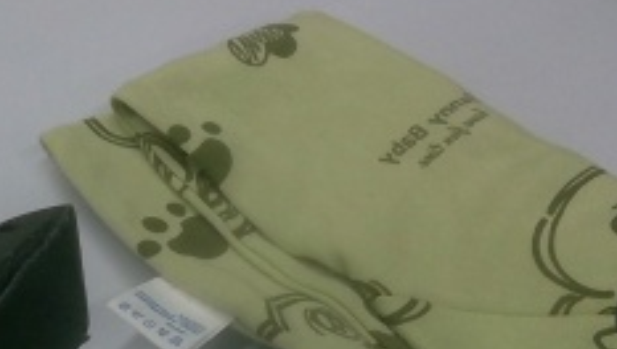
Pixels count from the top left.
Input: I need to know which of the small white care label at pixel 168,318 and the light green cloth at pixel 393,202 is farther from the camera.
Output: the light green cloth
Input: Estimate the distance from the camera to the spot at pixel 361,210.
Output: 18.1 cm
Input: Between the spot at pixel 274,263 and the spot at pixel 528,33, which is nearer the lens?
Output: the spot at pixel 274,263
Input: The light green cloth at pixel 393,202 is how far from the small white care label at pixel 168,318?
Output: 7.9 cm
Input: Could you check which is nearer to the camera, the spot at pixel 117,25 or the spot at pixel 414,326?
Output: the spot at pixel 414,326
